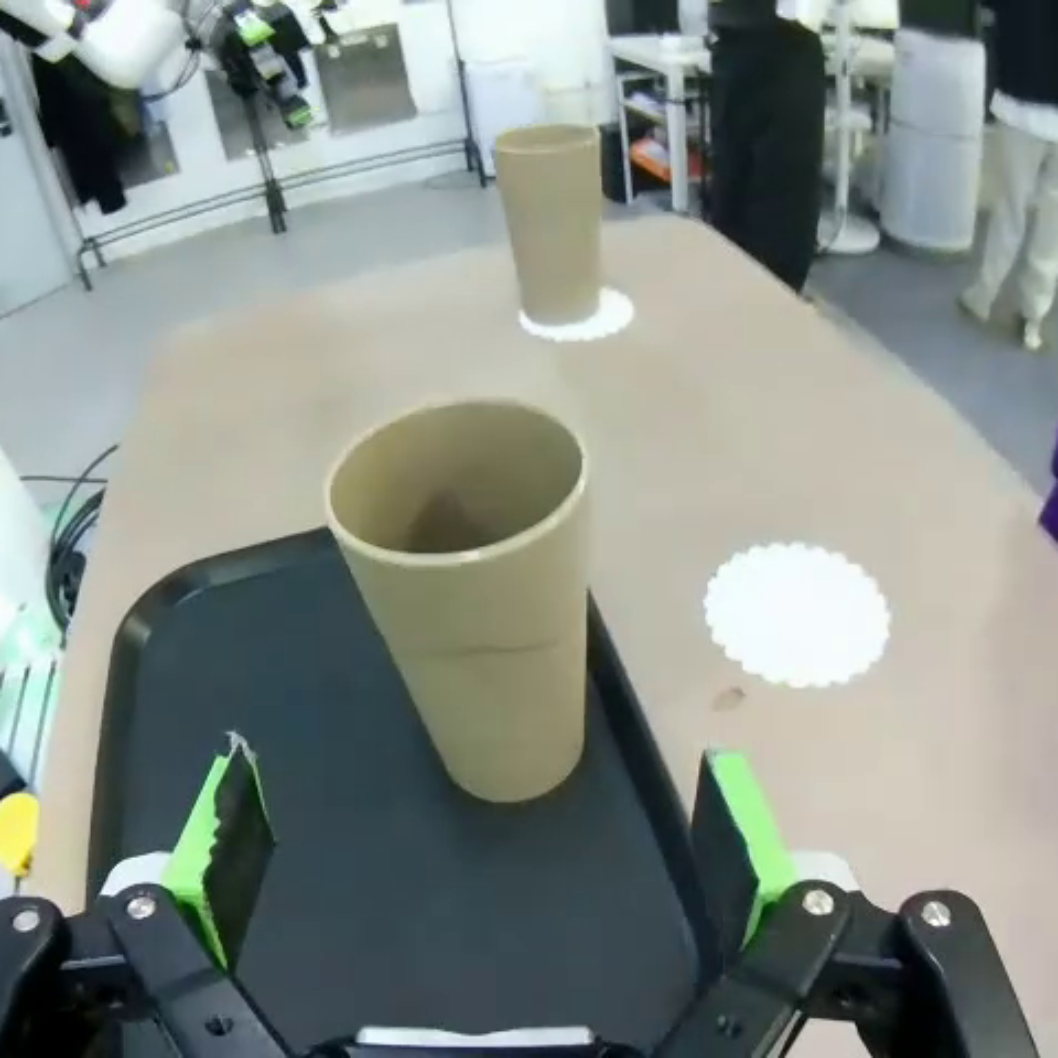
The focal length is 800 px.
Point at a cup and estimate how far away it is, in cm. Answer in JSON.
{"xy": [457, 505], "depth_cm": 29.7}
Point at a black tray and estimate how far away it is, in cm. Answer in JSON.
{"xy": [428, 904], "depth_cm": 30.0}
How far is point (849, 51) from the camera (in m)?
2.125
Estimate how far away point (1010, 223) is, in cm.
180.6
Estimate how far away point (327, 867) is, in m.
0.317
